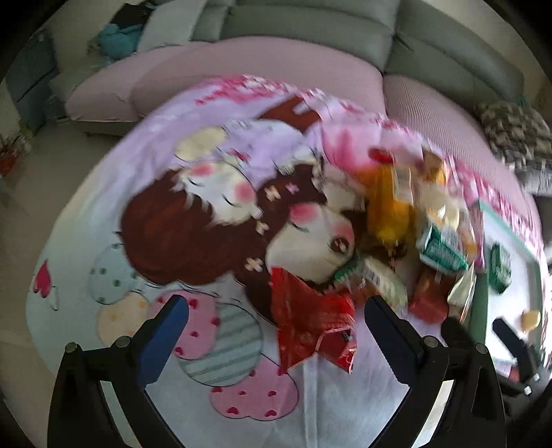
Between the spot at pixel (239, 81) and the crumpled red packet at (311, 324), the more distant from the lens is the spot at pixel (239, 81).
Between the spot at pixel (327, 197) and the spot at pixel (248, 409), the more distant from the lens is the spot at pixel (327, 197).
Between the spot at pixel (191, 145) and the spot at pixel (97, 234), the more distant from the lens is the spot at pixel (191, 145).
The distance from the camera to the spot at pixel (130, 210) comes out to 18.7cm.
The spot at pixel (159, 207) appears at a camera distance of 19.1cm.
